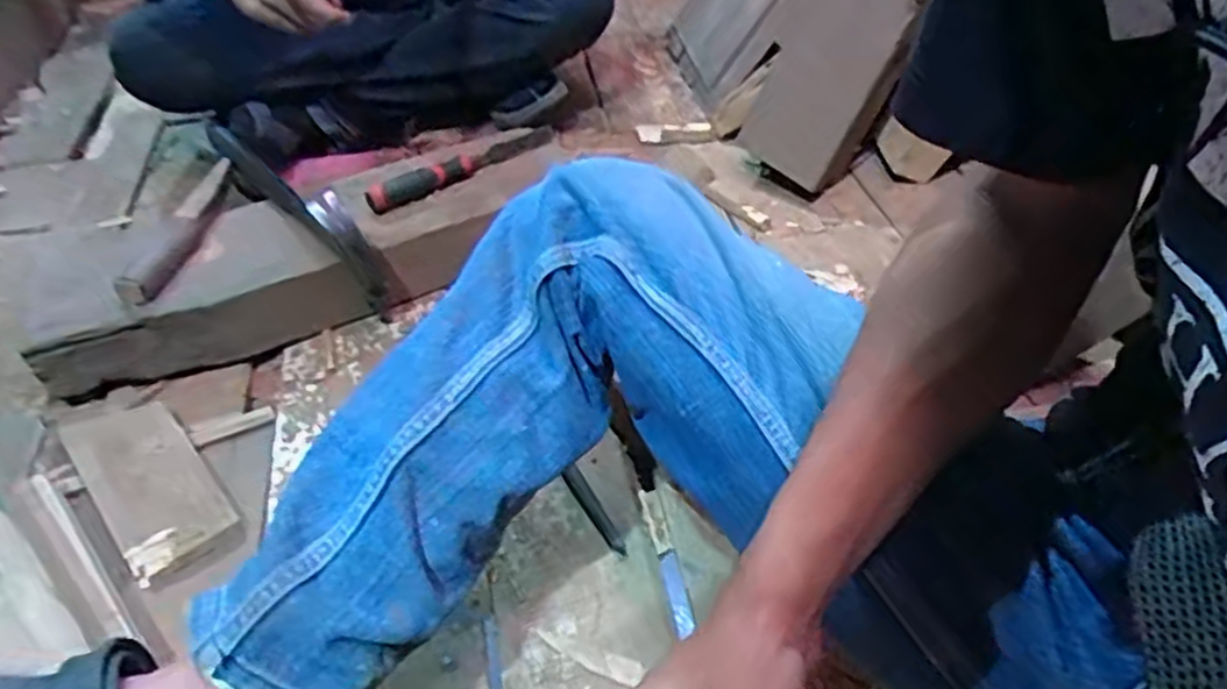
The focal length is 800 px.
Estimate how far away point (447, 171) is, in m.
0.914
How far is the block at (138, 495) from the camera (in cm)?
72.9
